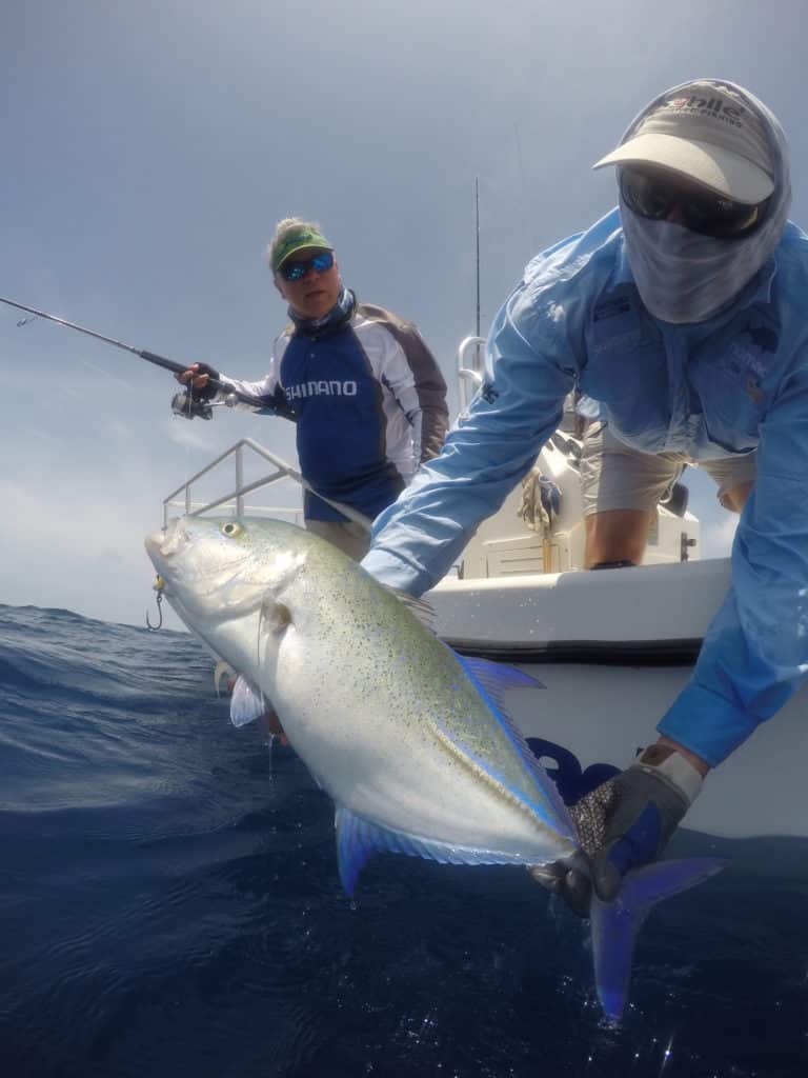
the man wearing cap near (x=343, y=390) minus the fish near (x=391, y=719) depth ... 1130 mm.
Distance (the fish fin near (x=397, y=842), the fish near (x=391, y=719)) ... 119 mm.
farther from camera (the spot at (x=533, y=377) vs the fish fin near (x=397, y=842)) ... The spot at (x=533, y=377).
